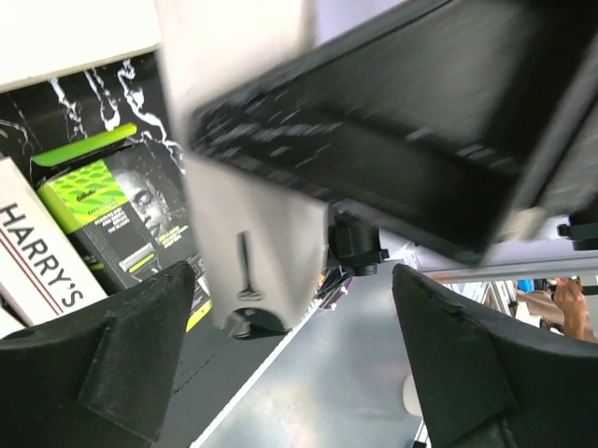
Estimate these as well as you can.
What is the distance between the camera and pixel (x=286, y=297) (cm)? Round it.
Approx. 12 centimeters.
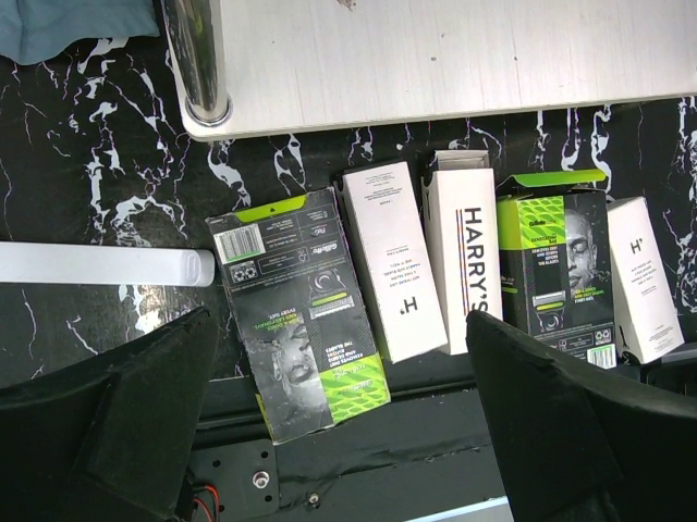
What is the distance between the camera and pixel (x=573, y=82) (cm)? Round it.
Approx. 36 centimeters.
